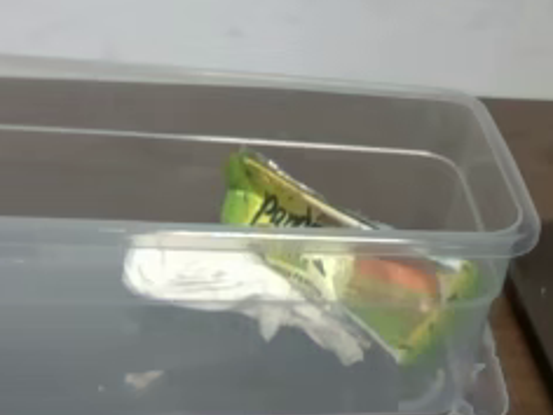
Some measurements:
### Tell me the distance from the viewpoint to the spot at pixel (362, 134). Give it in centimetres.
36.3

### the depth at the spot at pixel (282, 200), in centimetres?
35.4

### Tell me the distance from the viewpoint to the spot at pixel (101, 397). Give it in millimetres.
301

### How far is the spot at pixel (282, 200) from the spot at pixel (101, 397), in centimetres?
11.3

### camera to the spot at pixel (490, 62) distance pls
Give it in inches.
23.8

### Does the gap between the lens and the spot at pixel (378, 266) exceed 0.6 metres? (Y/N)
N

